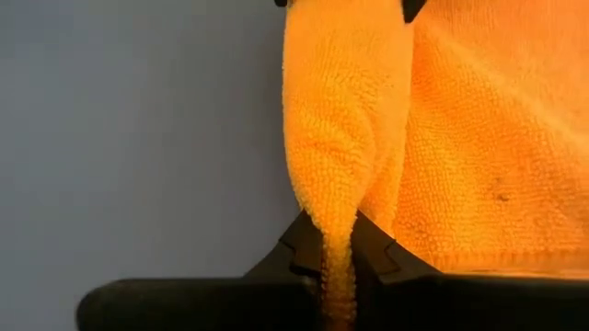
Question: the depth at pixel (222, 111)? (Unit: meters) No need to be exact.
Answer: 0.13m, roughly.

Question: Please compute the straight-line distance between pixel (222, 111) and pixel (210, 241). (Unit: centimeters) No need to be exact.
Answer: 6cm or so.

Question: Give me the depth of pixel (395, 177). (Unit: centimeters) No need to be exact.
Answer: 12cm.

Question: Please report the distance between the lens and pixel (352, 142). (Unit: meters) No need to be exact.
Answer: Around 0.10m.

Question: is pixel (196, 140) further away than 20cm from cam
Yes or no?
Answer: No.

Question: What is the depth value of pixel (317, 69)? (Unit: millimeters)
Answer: Roughly 112mm.

